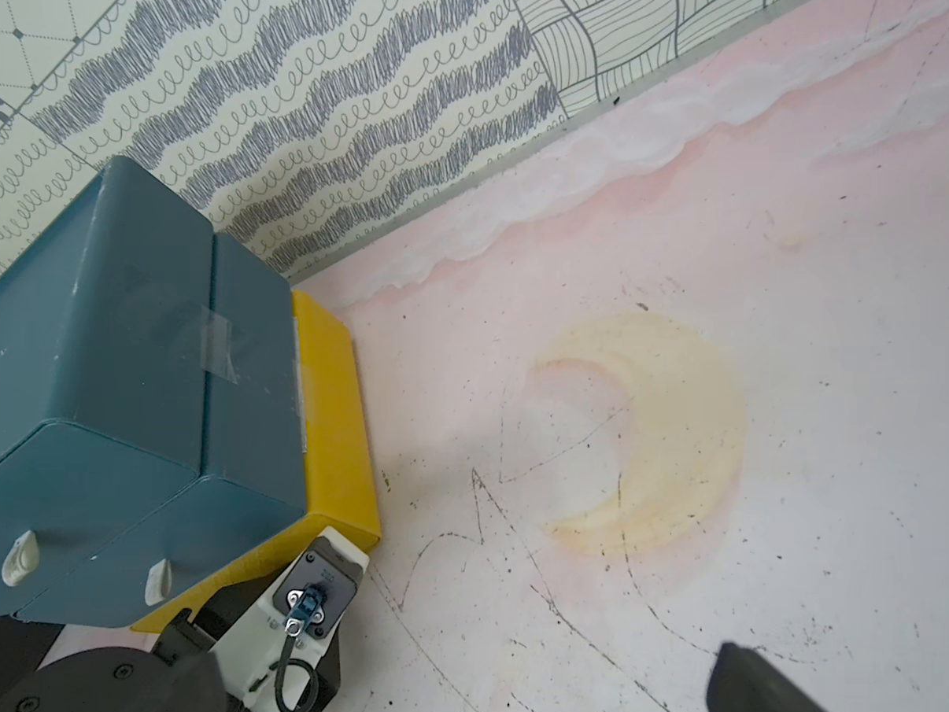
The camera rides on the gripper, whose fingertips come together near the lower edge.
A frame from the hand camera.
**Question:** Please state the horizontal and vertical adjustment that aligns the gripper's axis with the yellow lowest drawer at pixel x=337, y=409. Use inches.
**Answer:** 3.9in left, 4.6in down

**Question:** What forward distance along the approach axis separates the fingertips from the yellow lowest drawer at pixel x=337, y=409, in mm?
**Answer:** 297mm

